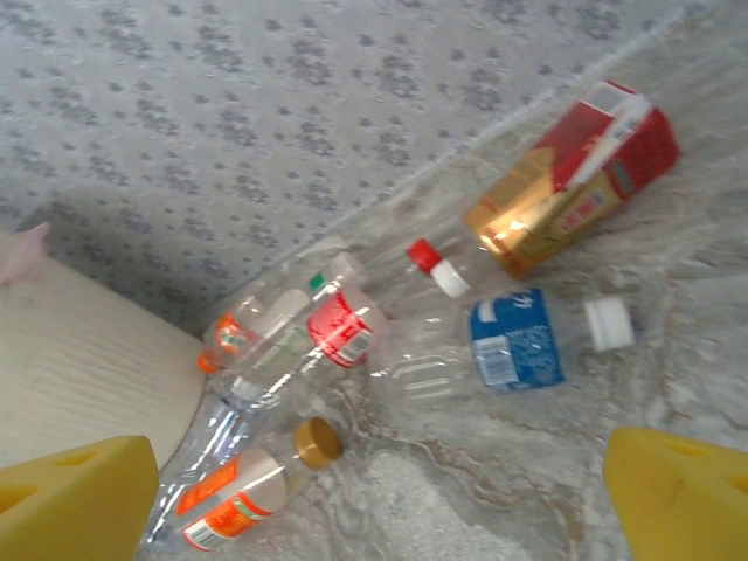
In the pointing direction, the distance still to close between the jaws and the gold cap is 203 millimeters.
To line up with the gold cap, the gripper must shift left.
